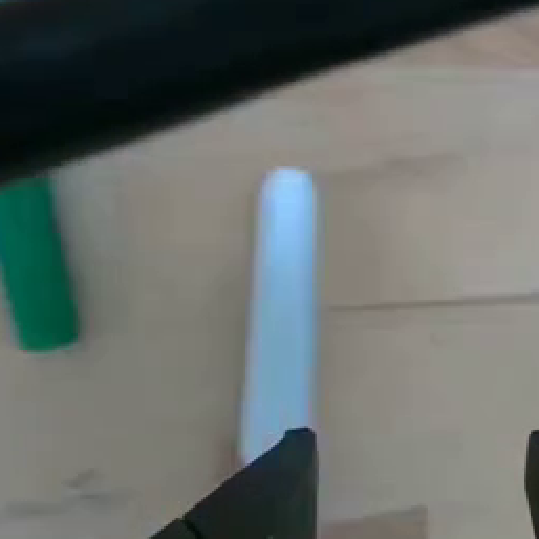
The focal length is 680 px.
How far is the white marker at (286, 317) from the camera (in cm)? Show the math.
Real size: about 1.2 cm
Opposite edges: (249, 315), (316, 319)
Size in pixels = sqrt((316 - 249)^2 + (319 - 315)^2) = 67 px
Depth = focal length * real size / size in pixels = 680 * 1.2 / 67 = 12.2 cm
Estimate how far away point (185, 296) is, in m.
0.12
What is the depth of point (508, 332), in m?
0.14
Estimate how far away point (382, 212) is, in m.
0.13
